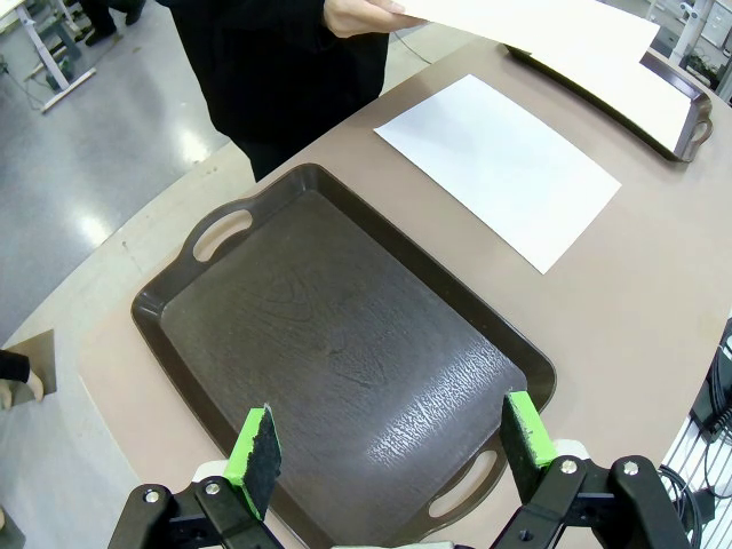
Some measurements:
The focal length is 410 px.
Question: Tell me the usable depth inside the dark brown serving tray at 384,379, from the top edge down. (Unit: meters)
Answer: 0.012

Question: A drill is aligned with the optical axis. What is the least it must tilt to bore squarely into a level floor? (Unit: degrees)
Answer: 26

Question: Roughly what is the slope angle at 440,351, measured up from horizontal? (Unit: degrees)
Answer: 1

